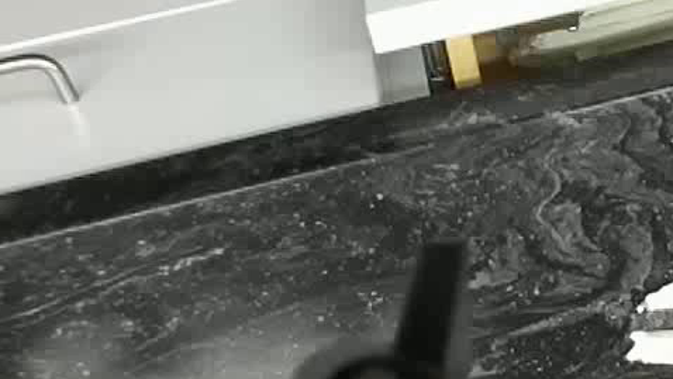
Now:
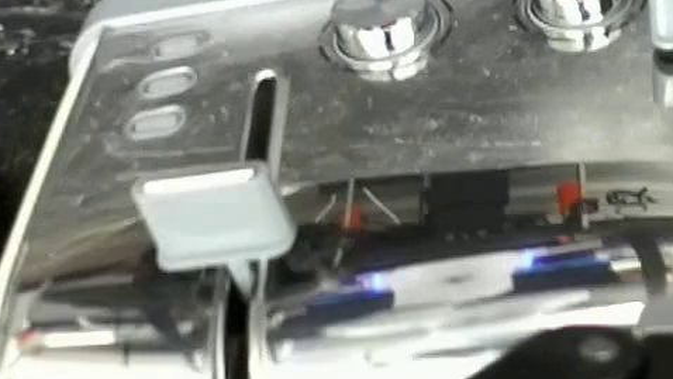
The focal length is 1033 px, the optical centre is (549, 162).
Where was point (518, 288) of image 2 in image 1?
out of view
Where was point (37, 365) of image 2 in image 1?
out of view
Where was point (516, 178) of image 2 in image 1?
out of view
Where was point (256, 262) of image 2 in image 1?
out of view
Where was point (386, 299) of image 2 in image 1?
out of view
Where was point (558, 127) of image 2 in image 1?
out of view
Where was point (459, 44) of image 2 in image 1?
out of view
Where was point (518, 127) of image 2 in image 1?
out of view
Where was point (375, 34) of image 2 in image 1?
out of view
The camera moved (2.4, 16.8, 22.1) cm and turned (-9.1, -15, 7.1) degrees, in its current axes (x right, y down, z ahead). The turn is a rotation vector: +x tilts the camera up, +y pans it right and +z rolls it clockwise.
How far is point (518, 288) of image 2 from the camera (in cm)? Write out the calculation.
Same point in image 1: out of view, so can't triangulate
Estimated depth ≈ 23.4 cm
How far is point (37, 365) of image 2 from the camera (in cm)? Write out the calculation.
Same point in image 1: out of view, so can't triangulate
Estimated depth ≈ 24.0 cm
